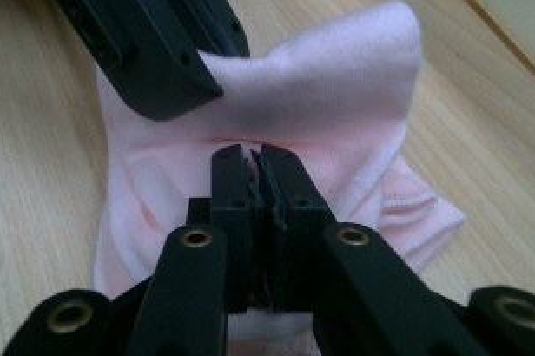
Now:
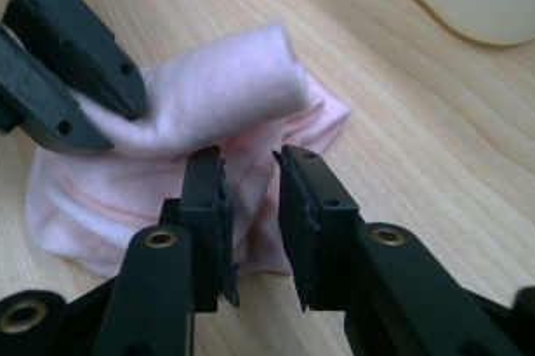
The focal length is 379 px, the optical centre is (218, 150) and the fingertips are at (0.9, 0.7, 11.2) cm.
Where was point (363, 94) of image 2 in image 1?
[447, 134]
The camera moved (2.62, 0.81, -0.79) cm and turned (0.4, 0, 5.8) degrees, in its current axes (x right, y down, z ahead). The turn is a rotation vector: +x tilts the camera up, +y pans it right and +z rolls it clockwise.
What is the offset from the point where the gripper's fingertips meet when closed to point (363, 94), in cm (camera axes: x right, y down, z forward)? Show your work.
In image 1: (447, 134)
Lens distortion: small
Without the rotation = (447, 134) rotated by (-0.4, 0, -5.8) degrees = (444, 114)
Shift in x = 444 - 363 = 81 px
Pixels from centre = 444 - 218 = 226 px
Depth = (focal length · move right - pixels from centre · move ahead) / shift = (379 · 2.62 - 226 · (-0.79)) / 81 = (992.98 - (-178.54)) / 81 = 1171.52 / 81 = 14.5 cm
Right of the camera = (x - centre x) · depth / focal length = (363 - 218) · 14.5 / 379 = 5.5 cm
Down from the camera = (y - centre y) · depth / focal length = (94 - 150) · 14.5 / 379 = -2.1 cm
From the fingertips = (right, down, depth) - fingertips = (5.5, -2.1, 14.5) - (0.9, 0.7, 11.2) = (4.6, -2.8, 3.3) cm
Between the fingers? no
